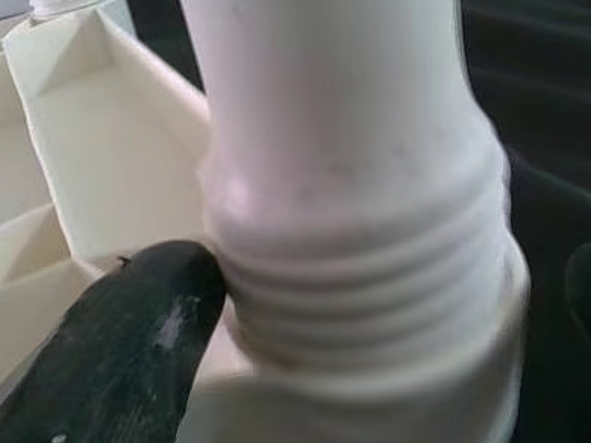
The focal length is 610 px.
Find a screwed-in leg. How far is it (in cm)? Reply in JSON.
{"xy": [322, 82], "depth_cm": 7.0}
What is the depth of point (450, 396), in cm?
8.9
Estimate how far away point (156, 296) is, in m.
0.076
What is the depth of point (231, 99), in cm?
7.6
